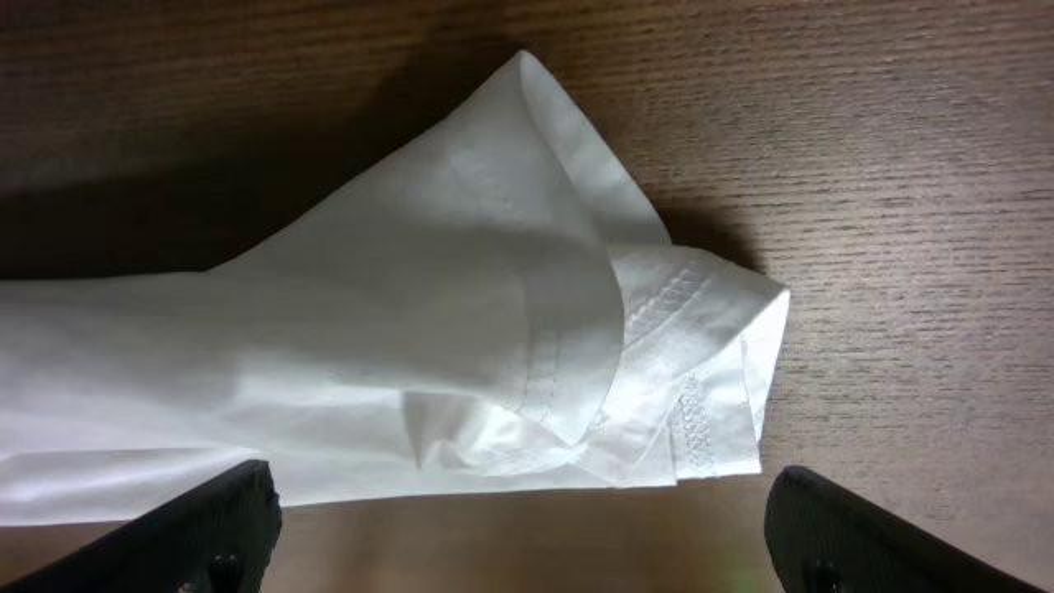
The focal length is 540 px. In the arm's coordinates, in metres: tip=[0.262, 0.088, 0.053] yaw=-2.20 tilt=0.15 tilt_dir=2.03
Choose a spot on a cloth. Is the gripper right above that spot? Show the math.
Cloth: at (470, 338)
Where the gripper would land: (533, 361)
Offset right in the picture ≈ -0.016 m
Offset up in the picture ≈ 0.003 m
Picture right, in the arm's axes = (cos(yaw), sin(yaw)) = (cos(-2.20), sin(-2.20)) = (-0.589, -0.808)
Picture up, in the arm's axes = (-sin(yaw), cos(yaw)) = (0.808, -0.589)
Move = offset right × picture right + offset up × picture up = -0.016 × (-0.589, -0.808) + 0.003 × (0.808, -0.589) = (0.012, 0.011) m
Goal = tip + move = (0.262, 0.088) + (0.012, 0.011) = (0.274, 0.099) m
Length of the move = √(0.012² + 0.011²) = 0.016 m
Lined up (within 0.02 m)? 0.016 < 0.02, so yes
